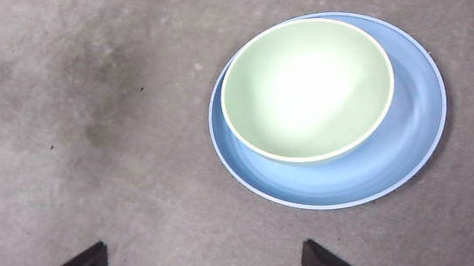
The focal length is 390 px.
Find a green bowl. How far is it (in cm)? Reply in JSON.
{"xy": [307, 89], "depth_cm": 38.5}
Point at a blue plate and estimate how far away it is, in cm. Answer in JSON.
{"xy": [405, 145], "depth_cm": 33.2}
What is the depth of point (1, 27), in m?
0.557
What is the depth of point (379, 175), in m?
0.325
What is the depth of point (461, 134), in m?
0.329
